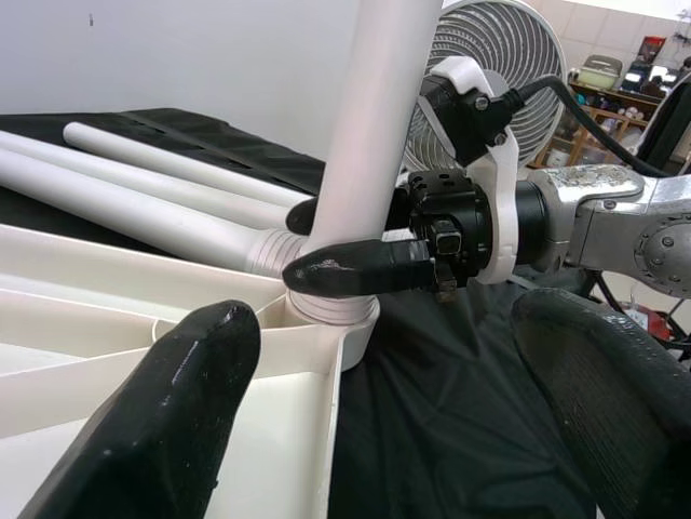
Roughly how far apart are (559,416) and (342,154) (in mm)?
138

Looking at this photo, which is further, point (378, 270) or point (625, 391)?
point (378, 270)

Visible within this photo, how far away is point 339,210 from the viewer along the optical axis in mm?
205

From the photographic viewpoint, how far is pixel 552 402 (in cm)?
8.7

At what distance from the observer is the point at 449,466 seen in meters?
0.210

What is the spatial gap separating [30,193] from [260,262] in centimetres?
20.6

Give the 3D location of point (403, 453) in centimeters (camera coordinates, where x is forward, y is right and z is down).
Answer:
(21.1, 2.6, 9.4)

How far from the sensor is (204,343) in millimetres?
74

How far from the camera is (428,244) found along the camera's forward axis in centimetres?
21.4

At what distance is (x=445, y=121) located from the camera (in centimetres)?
20.5

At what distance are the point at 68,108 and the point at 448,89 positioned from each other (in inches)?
22.70

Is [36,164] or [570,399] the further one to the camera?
[36,164]

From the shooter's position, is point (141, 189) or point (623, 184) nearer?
point (623, 184)

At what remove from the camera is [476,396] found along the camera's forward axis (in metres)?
0.258

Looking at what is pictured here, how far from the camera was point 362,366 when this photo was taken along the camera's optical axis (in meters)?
0.265

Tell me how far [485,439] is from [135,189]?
32.2 cm

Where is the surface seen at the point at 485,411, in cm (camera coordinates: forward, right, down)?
(24.9, 7.7, 8.7)

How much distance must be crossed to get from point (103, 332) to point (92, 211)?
6.04 inches

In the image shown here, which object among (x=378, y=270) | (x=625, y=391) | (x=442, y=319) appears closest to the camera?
(x=625, y=391)

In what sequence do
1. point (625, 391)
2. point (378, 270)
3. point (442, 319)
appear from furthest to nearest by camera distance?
point (442, 319), point (378, 270), point (625, 391)

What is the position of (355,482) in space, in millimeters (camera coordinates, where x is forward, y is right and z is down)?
(194, 3, 99)

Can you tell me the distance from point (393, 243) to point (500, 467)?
125mm

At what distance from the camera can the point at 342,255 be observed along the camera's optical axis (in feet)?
0.657
